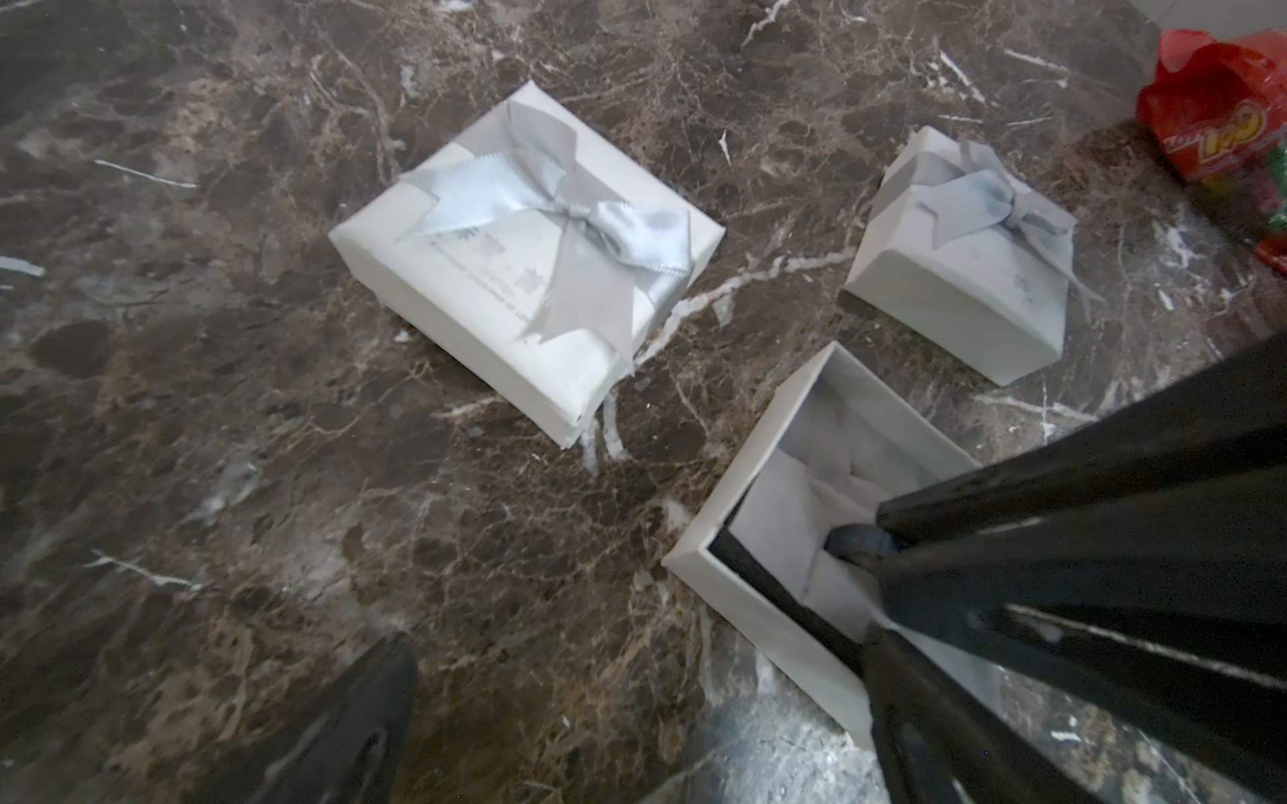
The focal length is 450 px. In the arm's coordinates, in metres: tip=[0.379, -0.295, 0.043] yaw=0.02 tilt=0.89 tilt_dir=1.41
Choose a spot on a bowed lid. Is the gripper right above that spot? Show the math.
Bowed lid: pixel (967, 279)
Going straight down, the gripper lands at: (614, 643)
Offset right in the image ≈ 0.123 m
Offset up in the image ≈ 0.109 m
Image right, in the arm's axes = (cos(yaw), sin(yaw)) = (cos(0.02), sin(0.02)) = (1.000, 0.020)
Image up, in the arm's axes = (-sin(yaw), cos(yaw)) = (-0.020, 1.000)
Move = offset right × image right + offset up × image up = 0.123 × (1.000, 0.020) + 0.109 × (-0.020, 1.000) = (0.121, 0.111) m
Goal = tip + move = (0.379, -0.295) + (0.121, 0.111) = (0.500, -0.184) m
Length of the move = √(0.121² + 0.111²) = 0.164 m
Lined up (within 0.02 m)? 0.164 ≥ 0.02, so no
